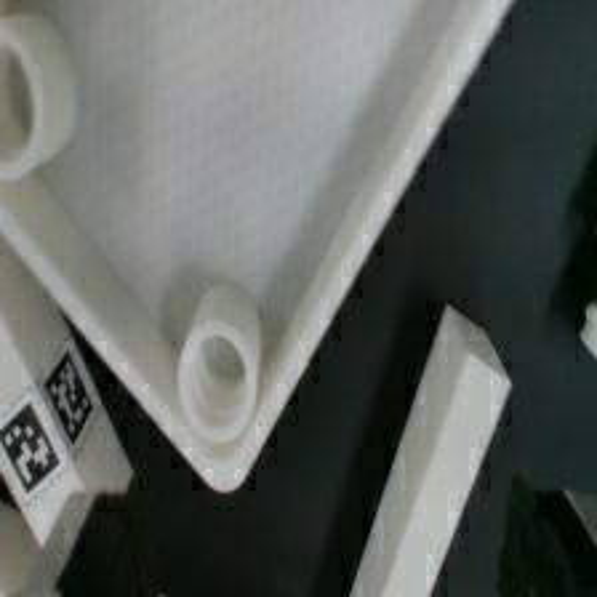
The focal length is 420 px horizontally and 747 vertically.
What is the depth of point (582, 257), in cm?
19.7
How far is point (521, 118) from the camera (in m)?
0.185
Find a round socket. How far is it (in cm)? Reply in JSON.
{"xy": [217, 358], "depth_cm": 20.6}
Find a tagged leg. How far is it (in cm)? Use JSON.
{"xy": [43, 427], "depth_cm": 18.8}
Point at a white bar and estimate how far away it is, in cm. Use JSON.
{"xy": [443, 467], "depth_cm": 18.8}
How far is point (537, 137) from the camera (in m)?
0.186
